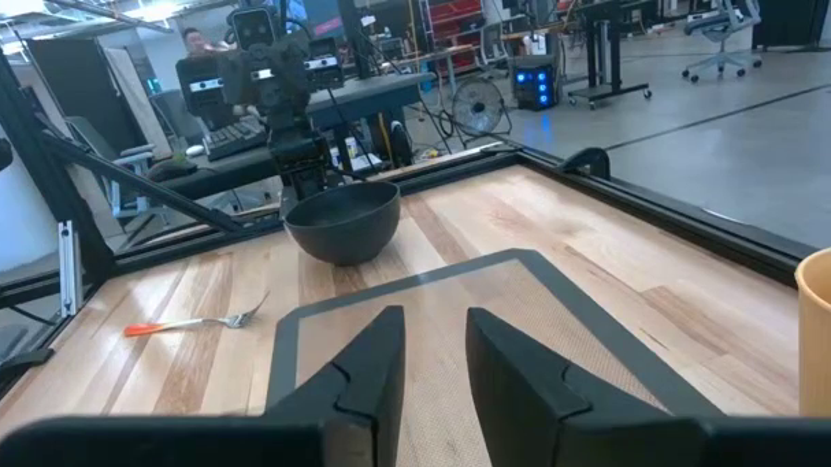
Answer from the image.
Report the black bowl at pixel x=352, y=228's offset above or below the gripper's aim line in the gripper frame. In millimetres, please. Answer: In the gripper frame, the vertical correction needed to align with the black bowl at pixel x=352, y=228 is 102 mm down.
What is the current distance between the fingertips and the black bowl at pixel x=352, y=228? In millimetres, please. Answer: The fingertips are 413 mm from the black bowl at pixel x=352, y=228.
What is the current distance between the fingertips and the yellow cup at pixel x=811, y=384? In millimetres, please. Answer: The fingertips are 228 mm from the yellow cup at pixel x=811, y=384.
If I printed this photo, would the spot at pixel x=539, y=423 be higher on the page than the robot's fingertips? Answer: No.
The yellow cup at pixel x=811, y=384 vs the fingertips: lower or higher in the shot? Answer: The yellow cup at pixel x=811, y=384 is lower in the shot.
